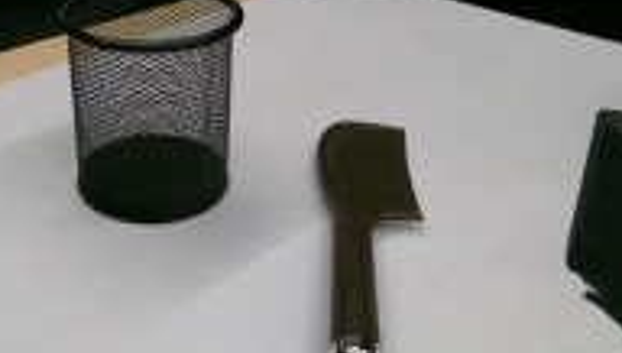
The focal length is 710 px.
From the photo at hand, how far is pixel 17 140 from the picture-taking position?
1.325 ft

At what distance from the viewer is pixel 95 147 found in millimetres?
334

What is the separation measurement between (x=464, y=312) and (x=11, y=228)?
0.22m

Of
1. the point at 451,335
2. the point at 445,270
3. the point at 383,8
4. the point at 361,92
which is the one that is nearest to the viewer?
the point at 451,335

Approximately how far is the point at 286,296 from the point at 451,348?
7.0 cm

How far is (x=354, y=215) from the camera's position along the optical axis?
344 millimetres

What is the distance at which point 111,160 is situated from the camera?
0.33 m

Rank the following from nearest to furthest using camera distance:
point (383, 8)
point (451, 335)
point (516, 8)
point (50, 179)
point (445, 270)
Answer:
point (451, 335) → point (445, 270) → point (50, 179) → point (383, 8) → point (516, 8)

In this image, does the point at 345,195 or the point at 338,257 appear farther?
the point at 345,195

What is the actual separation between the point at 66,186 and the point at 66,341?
0.12 metres

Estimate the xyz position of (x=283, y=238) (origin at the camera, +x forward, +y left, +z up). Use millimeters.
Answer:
(353, 15, -30)

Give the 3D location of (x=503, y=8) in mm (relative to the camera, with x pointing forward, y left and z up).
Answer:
(1362, -348, 313)

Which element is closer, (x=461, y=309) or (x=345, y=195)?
(x=461, y=309)

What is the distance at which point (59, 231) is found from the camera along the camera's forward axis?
0.34 metres

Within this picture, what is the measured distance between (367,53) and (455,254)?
9.81 inches

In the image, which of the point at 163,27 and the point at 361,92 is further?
the point at 361,92

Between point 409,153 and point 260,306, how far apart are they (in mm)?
164

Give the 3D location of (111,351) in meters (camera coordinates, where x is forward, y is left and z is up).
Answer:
(0.277, 0.080, -0.070)

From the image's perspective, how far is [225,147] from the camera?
36.3cm

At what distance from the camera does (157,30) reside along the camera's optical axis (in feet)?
1.21

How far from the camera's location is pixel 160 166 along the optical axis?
0.34 meters

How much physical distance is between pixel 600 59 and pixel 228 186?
349mm

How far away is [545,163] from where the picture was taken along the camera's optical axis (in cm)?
44.0
